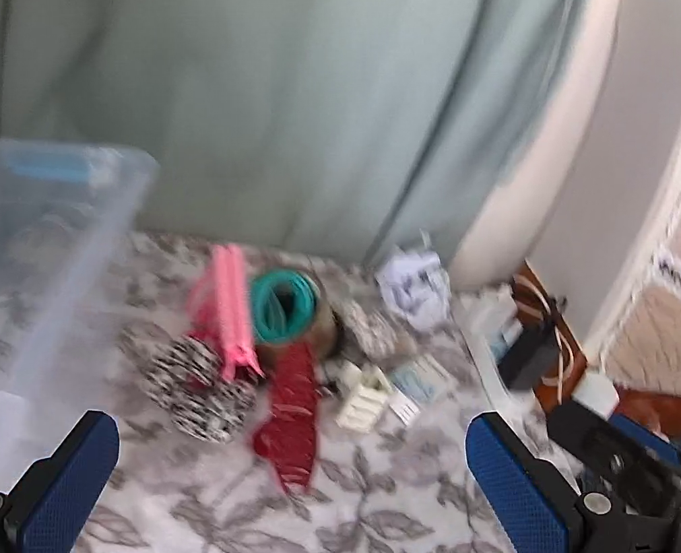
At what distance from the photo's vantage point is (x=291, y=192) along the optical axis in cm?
47.0

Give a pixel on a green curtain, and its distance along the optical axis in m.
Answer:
[191,36], 0.337 m

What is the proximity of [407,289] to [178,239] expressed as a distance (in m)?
0.279

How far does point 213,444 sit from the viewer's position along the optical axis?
0.282 meters

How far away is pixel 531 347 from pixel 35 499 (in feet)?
1.397

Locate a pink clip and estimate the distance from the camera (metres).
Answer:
[225, 312], 0.307 metres

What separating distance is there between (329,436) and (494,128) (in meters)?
0.354

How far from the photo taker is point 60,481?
6.2 cm

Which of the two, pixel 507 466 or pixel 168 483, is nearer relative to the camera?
pixel 507 466

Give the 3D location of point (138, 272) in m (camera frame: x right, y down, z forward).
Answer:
(-0.217, -0.005, 0.408)

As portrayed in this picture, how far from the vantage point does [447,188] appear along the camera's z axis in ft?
1.542

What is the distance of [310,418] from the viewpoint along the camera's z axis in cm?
28.4

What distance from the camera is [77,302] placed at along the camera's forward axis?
0.525 ft

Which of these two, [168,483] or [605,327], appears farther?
[605,327]

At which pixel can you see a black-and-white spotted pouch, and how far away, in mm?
(195, 386), 304 mm

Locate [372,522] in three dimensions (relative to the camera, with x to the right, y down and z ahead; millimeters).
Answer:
(29, 180, 267)

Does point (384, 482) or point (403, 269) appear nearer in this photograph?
point (384, 482)

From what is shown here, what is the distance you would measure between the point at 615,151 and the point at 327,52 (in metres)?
0.360

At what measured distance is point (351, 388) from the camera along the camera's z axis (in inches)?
14.38

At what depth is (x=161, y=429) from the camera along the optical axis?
27.5cm

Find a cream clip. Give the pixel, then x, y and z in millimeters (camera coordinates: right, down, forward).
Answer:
[363,397], at (21, 102, 342)
